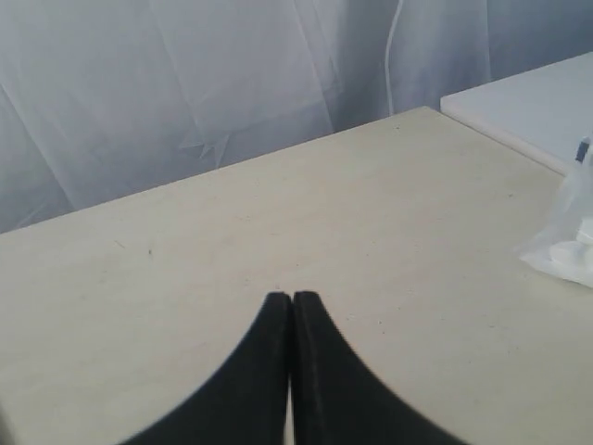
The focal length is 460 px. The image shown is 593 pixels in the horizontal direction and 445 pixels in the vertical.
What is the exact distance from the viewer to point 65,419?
35.1cm

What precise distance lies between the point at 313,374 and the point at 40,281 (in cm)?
54.1

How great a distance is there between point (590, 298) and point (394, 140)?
35.3 cm

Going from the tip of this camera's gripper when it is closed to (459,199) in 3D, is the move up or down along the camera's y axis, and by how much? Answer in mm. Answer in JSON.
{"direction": "up", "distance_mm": 36}

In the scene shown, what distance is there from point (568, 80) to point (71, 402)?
73.5cm

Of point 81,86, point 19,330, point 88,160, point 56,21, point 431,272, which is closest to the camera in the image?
point 431,272

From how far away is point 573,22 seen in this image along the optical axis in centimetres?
82.4

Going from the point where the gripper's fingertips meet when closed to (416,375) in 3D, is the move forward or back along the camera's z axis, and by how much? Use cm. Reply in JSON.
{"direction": "forward", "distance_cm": 19.8}

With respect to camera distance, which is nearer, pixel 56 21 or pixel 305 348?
pixel 305 348

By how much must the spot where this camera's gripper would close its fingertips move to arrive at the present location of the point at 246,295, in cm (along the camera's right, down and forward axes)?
(-4.6, 5.4, 30.8)

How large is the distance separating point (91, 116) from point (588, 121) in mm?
704

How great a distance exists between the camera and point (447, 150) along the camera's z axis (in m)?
0.587

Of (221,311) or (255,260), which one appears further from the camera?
(255,260)

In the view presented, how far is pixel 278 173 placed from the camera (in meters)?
0.634

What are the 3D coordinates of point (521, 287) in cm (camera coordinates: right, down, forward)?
(17.9, 6.7, 36.5)

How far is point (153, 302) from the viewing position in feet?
1.477

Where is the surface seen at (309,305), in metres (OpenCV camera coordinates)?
(0.003, 0.024, 0.107)

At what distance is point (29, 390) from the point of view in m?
0.385

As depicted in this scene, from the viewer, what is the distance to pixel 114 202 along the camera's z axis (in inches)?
26.42

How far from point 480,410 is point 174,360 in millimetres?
234

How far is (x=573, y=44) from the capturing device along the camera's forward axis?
84.9 centimetres

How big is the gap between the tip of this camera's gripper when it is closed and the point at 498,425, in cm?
22.3

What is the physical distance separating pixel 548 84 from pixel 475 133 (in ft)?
0.540

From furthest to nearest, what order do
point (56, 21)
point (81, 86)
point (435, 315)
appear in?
point (81, 86) > point (56, 21) > point (435, 315)

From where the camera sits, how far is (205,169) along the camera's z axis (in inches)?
32.13

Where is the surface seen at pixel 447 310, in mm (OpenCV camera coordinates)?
(120, 84, 362)
